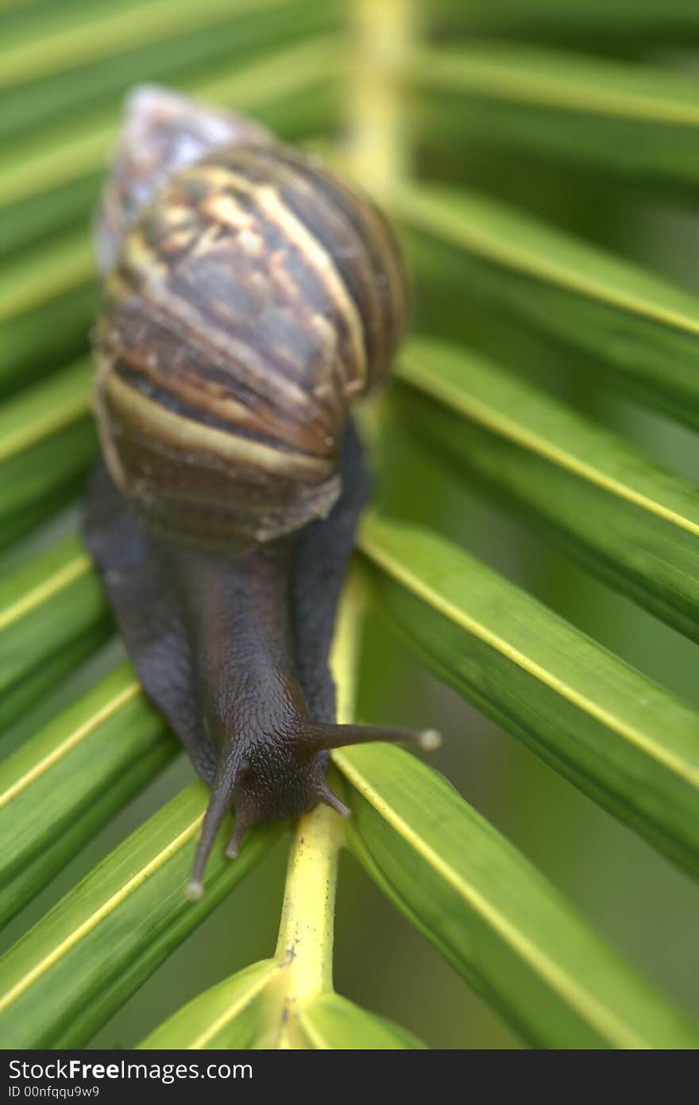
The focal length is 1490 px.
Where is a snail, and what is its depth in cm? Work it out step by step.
Position in the image: (234, 440)
Edge pixels: (223, 114), (234, 854)
Span in the image = √((234 - 223)² + (854 - 114)²) = 740 px
True span ≈ 9.1 cm
Distance = focal length × true span / span in the image = 1490 × 9.1 / 740 = 18.3 cm
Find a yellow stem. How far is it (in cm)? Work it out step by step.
Position in the image: (314, 872)
Edge pixels: (284, 1048), (357, 580)
Span in the image = √((357 - 284)² + (1048 - 580)²) = 474 px
True span ≈ 5.0 cm
Distance = focal length × true span / span in the image = 1490 × 5.0 / 474 = 15.7 cm
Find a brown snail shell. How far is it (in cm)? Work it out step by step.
Position in the image: (245, 343)
Edge pixels: (191, 538), (291, 151)
Span in the image = √((291 - 191)² + (538 - 151)²) = 400 px
True span ≈ 4.9 cm
Distance = focal length × true span / span in the image = 1490 × 4.9 / 400 = 18.3 cm
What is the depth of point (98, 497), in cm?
19.7
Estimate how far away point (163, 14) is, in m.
0.228
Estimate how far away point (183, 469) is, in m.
0.183
